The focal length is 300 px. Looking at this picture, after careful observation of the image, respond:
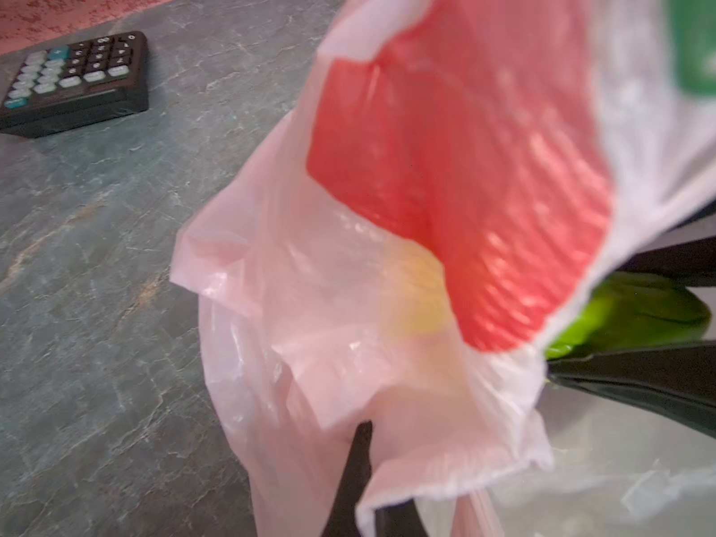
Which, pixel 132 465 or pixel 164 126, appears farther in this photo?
pixel 164 126

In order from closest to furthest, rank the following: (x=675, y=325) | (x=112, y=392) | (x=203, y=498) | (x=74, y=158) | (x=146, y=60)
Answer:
(x=675, y=325)
(x=203, y=498)
(x=112, y=392)
(x=74, y=158)
(x=146, y=60)

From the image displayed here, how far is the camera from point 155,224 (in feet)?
0.852

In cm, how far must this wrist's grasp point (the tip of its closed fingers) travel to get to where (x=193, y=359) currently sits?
16.9

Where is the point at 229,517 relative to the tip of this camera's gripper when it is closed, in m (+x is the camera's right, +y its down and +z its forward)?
(-0.078, 0.085, 0.086)

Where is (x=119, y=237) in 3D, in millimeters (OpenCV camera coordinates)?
(-194, -23, 257)

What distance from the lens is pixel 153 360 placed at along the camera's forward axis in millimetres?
218

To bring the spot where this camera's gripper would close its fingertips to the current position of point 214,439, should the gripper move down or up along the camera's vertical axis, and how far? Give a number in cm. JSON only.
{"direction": "down", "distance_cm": 5.0}

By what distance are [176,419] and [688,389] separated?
24.7cm

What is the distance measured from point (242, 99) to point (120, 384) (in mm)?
256

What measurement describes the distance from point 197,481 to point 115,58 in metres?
0.367

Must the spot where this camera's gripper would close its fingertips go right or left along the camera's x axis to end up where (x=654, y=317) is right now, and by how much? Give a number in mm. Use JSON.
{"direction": "right", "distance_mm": 104}

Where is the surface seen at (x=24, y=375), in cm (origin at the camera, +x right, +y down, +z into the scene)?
(-22.7, 6.9, 22.0)

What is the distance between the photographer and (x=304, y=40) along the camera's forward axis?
341 millimetres

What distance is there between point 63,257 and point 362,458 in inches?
11.75

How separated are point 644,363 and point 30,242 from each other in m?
0.393

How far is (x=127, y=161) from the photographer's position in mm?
288

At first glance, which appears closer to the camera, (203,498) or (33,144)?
(203,498)

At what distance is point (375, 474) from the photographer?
7.2cm

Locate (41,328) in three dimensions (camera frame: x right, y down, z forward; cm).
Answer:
(-22.8, 4.1, 23.2)

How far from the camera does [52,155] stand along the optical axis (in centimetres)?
29.5

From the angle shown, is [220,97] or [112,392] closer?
[112,392]

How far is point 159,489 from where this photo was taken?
0.618ft

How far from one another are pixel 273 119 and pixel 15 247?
23.2cm

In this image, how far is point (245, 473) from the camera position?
18.7cm

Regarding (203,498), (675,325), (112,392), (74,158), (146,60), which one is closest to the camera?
(675,325)

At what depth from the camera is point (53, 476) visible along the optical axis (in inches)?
7.68
